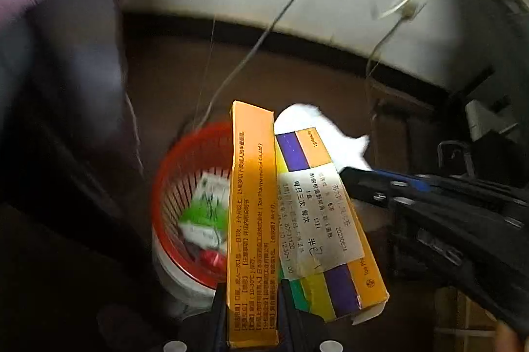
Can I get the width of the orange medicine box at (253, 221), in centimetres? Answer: roughly 1.8 centimetres
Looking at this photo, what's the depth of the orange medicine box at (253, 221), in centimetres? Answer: roughly 11.4 centimetres
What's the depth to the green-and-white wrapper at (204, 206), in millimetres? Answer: roughly 449 millimetres
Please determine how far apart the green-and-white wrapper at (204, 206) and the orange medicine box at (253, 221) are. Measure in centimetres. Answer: roughly 34.4 centimetres
